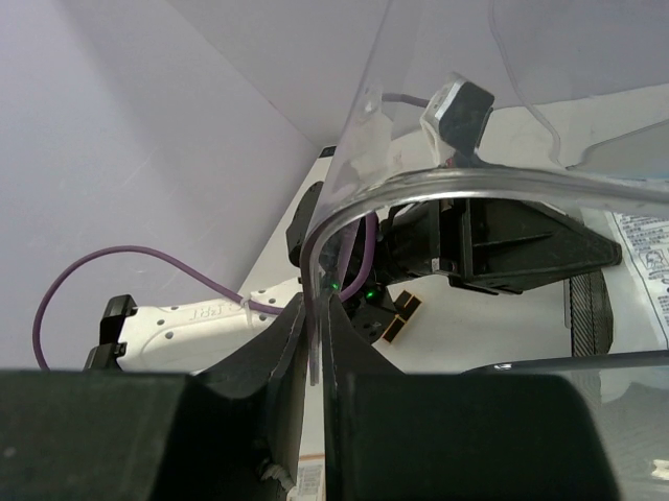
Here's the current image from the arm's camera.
Prompt: How far away from the viewer does the point at 245,290 sit?
a) 94.3 centimetres
b) 62.9 centimetres
Response: a) 94.3 centimetres

Prompt: So how far away from us is the point at 410,218 in this picture?
a) 14.9 centimetres
b) 132.1 centimetres
c) 63.9 centimetres
d) 30.9 centimetres
Response: d) 30.9 centimetres

Prompt: Determine whether the point at 152,33 is positioned at a distance of less than 40 centimetres from the camera.
a) Yes
b) No
Response: b) No

Prompt: Can you tell how far the point at 546,28 is from the camera?
a) 25.0 centimetres
b) 51.5 centimetres
Response: b) 51.5 centimetres

Prompt: Nearer to camera: the point at 260,294, or the point at 29,395?
a) the point at 29,395
b) the point at 260,294
Response: a) the point at 29,395

